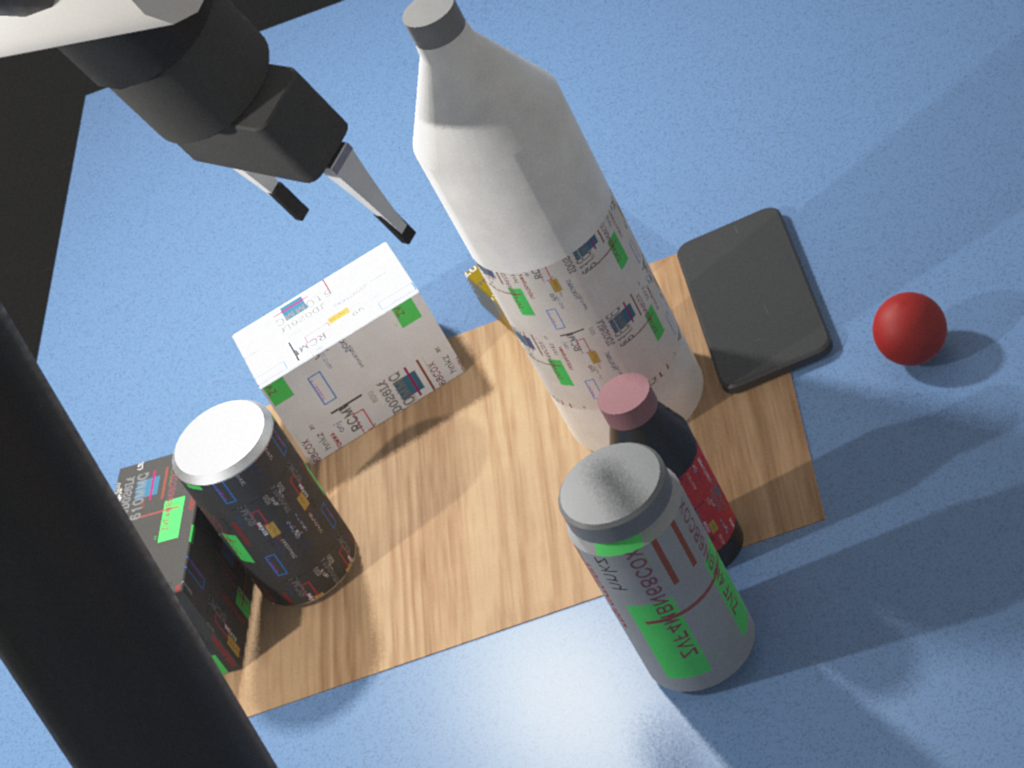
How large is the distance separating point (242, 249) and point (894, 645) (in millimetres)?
674

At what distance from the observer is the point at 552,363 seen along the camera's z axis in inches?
56.76

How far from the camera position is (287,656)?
1.479 metres

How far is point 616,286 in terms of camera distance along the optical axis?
1410 mm

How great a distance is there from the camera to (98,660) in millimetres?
1055

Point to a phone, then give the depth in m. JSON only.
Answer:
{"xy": [753, 301], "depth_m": 1.520}

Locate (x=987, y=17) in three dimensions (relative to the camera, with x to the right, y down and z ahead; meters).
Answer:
(0.314, -0.242, 1.637)

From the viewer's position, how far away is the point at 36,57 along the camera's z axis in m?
3.732

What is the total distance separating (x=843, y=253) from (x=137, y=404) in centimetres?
50.8

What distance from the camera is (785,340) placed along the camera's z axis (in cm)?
148.5

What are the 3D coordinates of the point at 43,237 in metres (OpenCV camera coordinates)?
(-0.638, -0.199, 3.373)

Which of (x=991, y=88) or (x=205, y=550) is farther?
(x=991, y=88)

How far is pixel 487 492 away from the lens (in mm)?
1509

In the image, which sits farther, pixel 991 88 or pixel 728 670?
pixel 991 88

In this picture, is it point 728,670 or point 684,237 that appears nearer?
point 728,670

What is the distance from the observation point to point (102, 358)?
1.770m

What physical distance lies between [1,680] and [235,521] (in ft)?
0.747

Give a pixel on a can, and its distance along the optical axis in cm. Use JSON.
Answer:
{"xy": [264, 502], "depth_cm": 144.4}

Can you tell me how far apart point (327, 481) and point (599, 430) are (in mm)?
200
